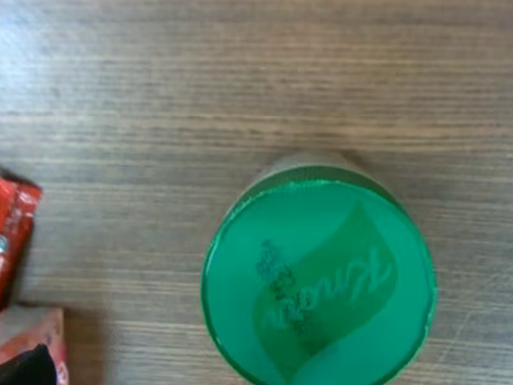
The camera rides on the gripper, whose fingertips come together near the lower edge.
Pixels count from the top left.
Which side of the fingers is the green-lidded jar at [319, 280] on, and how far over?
Right: 0.3 inches.
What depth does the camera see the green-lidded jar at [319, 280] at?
5.2 inches.
